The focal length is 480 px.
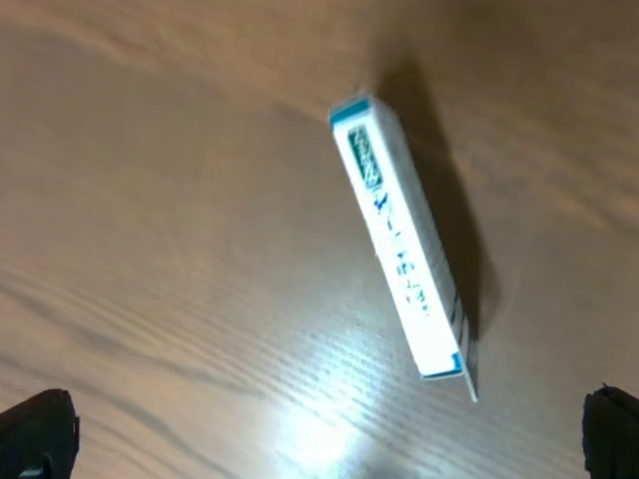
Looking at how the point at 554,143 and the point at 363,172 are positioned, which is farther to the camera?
the point at 554,143

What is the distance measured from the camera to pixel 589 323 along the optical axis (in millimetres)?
268

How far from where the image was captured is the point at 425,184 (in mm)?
285

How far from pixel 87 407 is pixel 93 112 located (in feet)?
0.702

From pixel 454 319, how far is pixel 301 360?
121mm

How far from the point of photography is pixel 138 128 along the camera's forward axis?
0.328 m

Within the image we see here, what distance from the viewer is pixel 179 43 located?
0.315m

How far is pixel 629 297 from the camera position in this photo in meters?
0.262

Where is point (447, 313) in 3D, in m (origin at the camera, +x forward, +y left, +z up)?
(0.213, -0.058, -0.034)

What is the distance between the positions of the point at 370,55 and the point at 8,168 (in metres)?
0.272

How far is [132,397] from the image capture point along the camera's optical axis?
1.148 feet

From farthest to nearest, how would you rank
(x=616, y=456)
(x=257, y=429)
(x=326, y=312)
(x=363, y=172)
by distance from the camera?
(x=257, y=429) → (x=326, y=312) → (x=363, y=172) → (x=616, y=456)

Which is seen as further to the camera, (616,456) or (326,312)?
(326,312)

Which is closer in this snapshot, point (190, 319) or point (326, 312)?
point (326, 312)

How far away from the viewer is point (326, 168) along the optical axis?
0.981 ft

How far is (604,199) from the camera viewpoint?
26.1 centimetres

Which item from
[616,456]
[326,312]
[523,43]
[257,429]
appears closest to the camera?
[616,456]

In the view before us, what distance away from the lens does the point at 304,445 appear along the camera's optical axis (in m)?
0.320

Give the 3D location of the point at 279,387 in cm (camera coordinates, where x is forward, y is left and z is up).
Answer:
(32.1, 2.6, -9.9)

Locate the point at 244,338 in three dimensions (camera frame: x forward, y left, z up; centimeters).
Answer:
(32.4, 5.0, -6.7)

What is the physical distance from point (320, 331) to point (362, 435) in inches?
2.91

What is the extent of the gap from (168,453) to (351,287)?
0.606 feet

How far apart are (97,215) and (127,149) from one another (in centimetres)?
5.2
